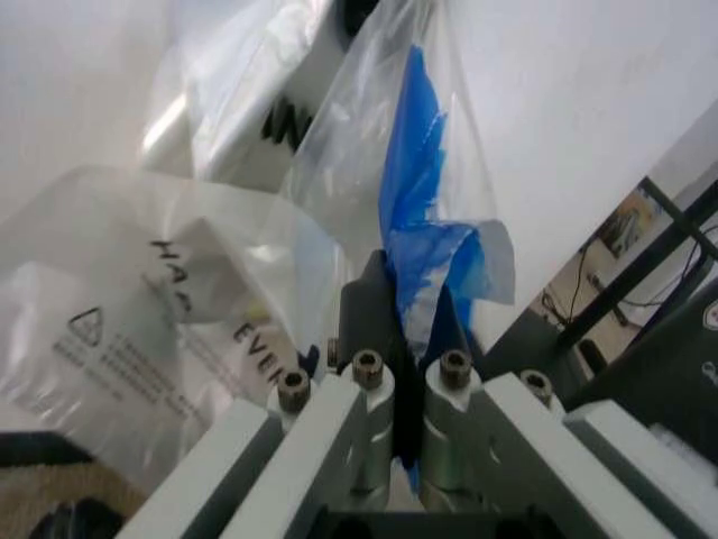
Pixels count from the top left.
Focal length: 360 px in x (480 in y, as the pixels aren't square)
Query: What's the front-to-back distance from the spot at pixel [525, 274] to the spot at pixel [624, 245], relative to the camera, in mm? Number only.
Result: 2239
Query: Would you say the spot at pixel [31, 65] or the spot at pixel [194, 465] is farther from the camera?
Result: spot at pixel [31, 65]
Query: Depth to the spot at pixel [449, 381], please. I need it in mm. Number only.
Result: 88
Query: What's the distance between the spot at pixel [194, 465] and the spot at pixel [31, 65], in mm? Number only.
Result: 273
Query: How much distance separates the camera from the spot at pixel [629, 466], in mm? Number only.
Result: 63
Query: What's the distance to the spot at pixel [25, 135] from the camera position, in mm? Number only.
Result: 251
